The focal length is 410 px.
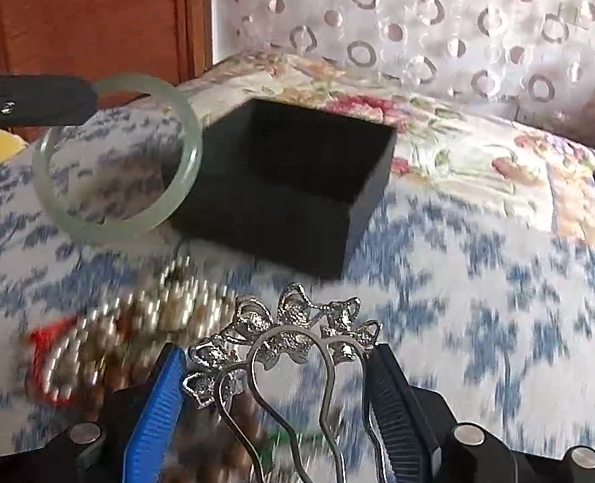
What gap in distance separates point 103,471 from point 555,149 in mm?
1382

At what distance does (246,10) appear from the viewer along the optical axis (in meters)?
2.064

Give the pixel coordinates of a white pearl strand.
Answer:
(118, 336)

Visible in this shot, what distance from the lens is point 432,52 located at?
5.994ft

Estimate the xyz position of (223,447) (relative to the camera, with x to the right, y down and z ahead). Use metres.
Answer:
(-0.032, 0.091, 0.165)

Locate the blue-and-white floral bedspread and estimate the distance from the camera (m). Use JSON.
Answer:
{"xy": [514, 336], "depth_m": 0.224}

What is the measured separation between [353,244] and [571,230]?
80.0cm

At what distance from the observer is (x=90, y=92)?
14.4 cm

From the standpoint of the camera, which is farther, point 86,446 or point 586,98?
point 586,98

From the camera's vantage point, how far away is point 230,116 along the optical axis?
310mm

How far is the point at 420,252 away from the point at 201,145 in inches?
7.23

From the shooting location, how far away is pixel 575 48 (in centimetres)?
146.7

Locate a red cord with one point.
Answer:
(48, 339)

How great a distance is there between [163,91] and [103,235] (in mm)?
61

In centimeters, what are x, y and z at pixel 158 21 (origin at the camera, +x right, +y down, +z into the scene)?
(-44.0, -71.8, 114.7)

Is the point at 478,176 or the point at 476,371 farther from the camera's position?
the point at 478,176

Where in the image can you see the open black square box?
[289, 182]

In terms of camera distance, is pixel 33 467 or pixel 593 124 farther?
pixel 593 124

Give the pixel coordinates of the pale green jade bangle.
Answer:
(118, 159)

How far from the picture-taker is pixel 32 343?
20.1cm

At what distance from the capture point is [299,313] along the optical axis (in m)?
0.128

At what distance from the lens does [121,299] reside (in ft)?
0.754
